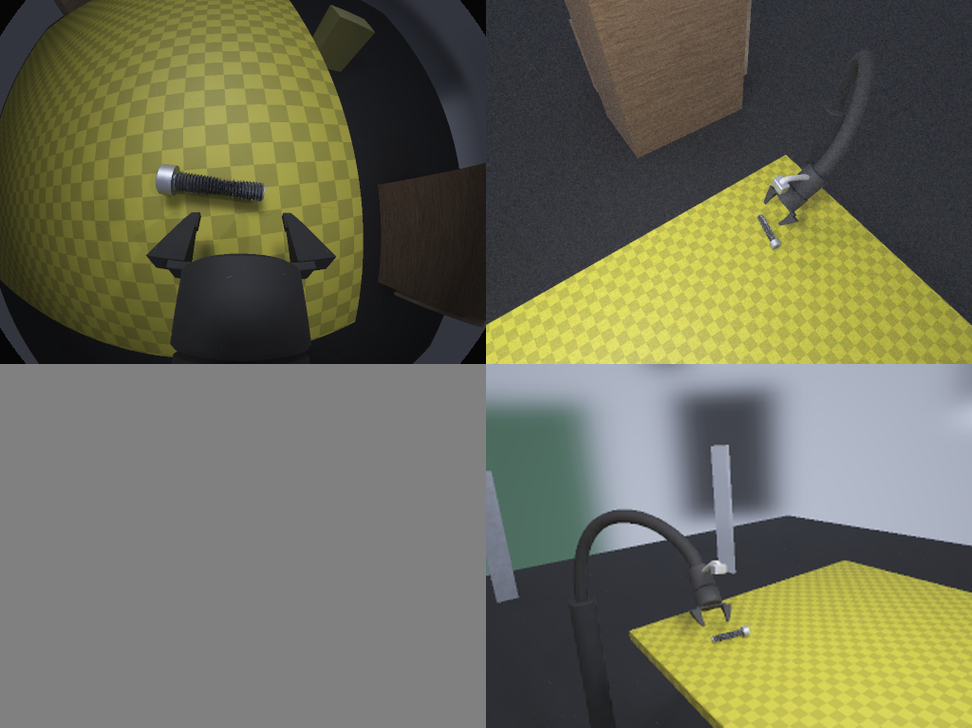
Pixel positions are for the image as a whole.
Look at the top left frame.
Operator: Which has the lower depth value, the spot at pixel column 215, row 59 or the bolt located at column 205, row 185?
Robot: The bolt located at column 205, row 185.
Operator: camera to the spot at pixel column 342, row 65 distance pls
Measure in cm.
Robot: Approximately 118.8 centimetres.
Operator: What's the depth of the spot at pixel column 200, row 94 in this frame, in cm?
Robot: Approximately 19.8 centimetres.
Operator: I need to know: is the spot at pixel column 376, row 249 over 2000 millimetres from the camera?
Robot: No.
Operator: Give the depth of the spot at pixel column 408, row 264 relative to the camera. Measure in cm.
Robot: Approximately 77.5 centimetres.
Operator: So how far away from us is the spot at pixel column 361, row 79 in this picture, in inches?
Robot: Approximately 51.8 inches.
